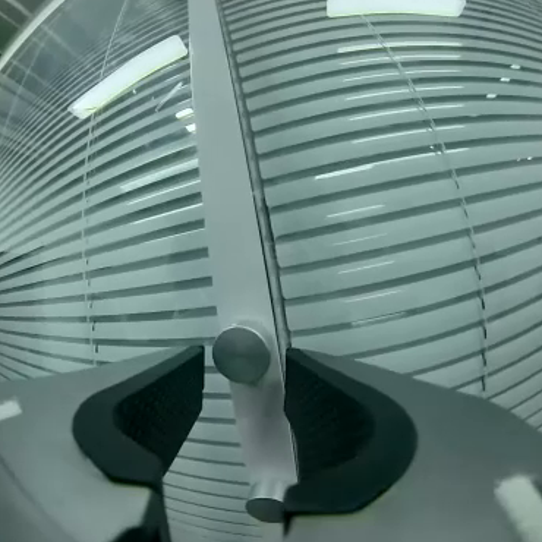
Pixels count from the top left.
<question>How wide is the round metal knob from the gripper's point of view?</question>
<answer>3.0 cm</answer>
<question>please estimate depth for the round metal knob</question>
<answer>10.5 cm</answer>
